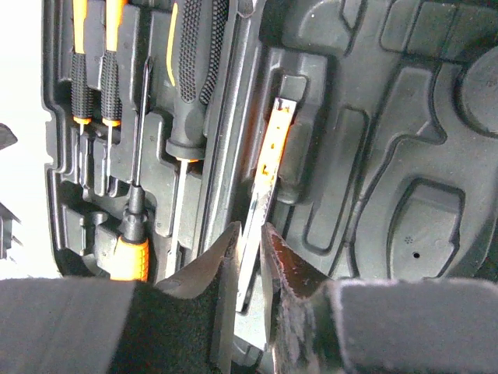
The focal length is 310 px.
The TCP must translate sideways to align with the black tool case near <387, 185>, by 6.4 cm right.
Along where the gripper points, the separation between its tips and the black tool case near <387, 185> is 1.1 cm.
